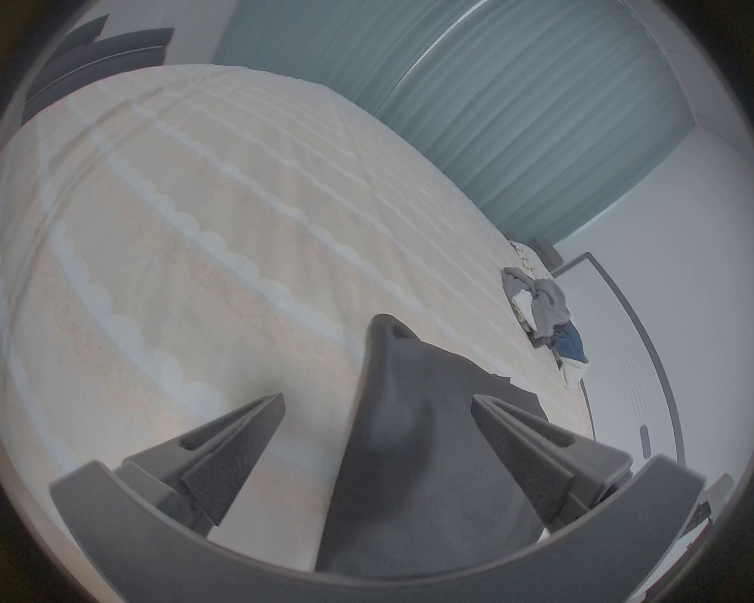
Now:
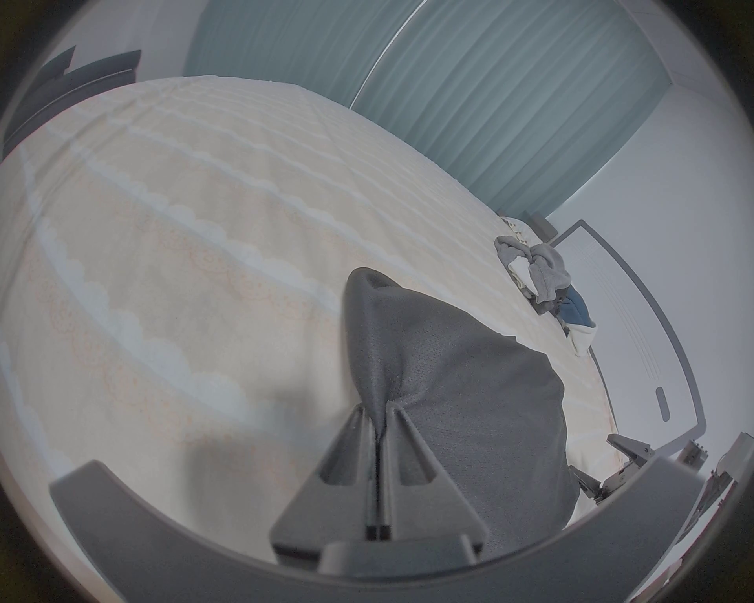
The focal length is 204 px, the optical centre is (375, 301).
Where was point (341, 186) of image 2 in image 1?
[365, 216]
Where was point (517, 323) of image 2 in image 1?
[513, 360]
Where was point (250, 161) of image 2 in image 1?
[280, 181]
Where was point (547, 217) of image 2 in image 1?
[554, 245]
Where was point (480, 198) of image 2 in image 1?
[492, 219]
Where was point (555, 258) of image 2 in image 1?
[557, 295]
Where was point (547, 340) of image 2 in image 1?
[539, 375]
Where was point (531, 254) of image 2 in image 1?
[535, 288]
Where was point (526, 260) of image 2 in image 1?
[529, 294]
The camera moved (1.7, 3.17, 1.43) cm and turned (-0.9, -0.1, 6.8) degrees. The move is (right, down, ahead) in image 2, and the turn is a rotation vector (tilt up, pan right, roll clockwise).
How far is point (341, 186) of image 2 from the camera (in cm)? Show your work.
In image 1: (365, 216)
Lens distortion: too large to triangulate
Depth by eye ≈ 22.3 cm
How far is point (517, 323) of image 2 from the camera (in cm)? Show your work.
In image 1: (513, 360)
Lens distortion: too large to triangulate
Depth by eye ≈ 28.6 cm
